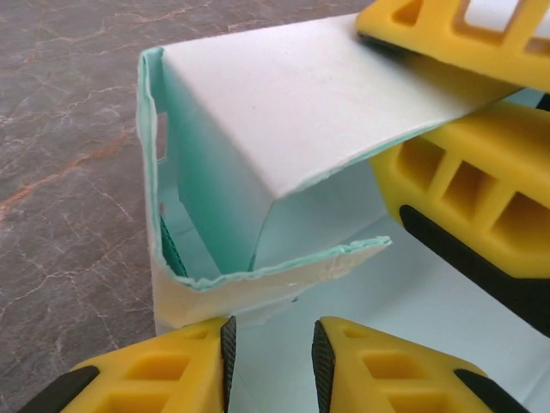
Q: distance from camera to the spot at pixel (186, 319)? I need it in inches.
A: About 3.1 in.
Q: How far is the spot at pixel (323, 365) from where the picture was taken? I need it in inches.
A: About 3.3 in.
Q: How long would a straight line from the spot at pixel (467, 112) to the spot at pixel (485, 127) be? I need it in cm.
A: About 0.4 cm.
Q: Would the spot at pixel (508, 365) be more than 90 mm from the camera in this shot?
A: Yes.
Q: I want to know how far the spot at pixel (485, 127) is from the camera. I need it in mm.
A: About 61 mm.
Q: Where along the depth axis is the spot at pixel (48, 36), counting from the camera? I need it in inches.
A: About 8.8 in.
